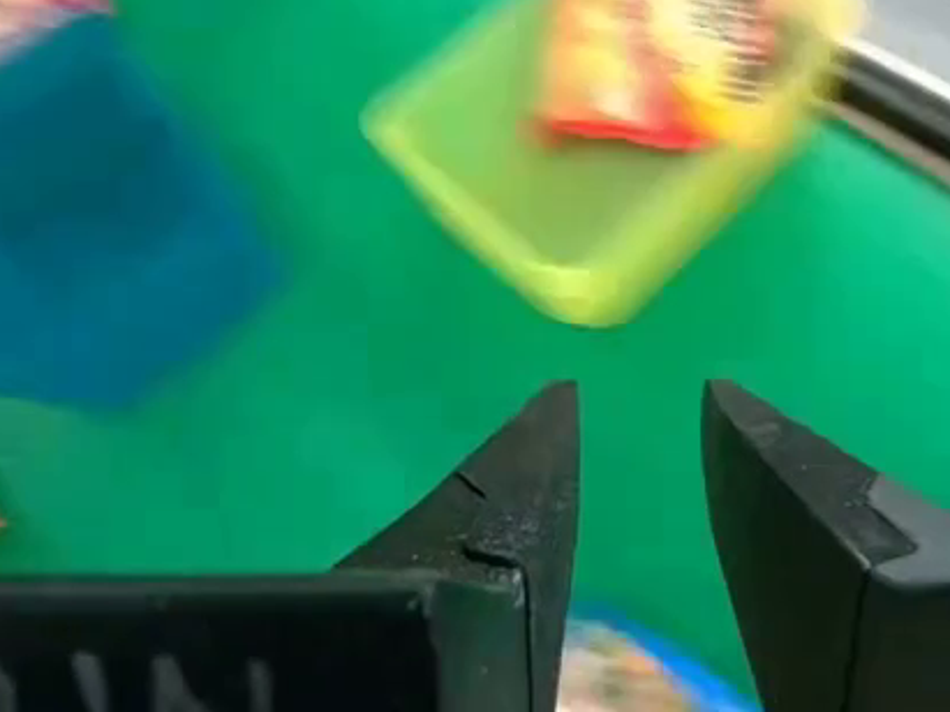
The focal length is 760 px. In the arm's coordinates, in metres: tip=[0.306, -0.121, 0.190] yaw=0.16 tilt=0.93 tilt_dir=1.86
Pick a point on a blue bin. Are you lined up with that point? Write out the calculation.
Blue bin: pixel (88, 253)
Where the gripper would land if lowered straight down: (708, 625)
Error right in the image ≈ -0.302 m
Error up in the image ≈ 0.181 m
Image right, in the arm's axes = (cos(yaw), sin(yaw)) = (cos(0.16), sin(0.16)) = (0.987, 0.159)
Image up, in the arm's axes = (-sin(yaw), cos(yaw)) = (-0.159, 0.987)
Move = error right × image right + error up × image up = -0.302 × (0.987, 0.159) + 0.181 × (-0.159, 0.987) = (-0.327, 0.131) m
Goal = tip + move = (0.306, -0.121) + (-0.327, 0.131) = (-0.021, 0.010) m
Length of the move = √((-0.327)² + 0.131²) = 0.352 m
Lined up (within 0.02 m)? 0.352 ≥ 0.02, so no
